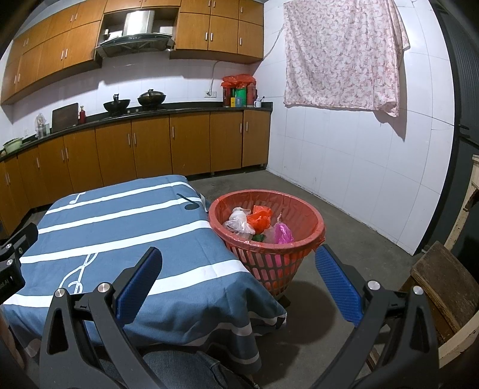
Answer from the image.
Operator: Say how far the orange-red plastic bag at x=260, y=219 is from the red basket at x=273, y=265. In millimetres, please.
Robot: My estimate is 138 mm.
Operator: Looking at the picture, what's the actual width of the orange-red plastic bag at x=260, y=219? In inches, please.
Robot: My estimate is 2.5 in.
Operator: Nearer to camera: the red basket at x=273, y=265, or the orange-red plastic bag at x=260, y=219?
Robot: The red basket sits closer.
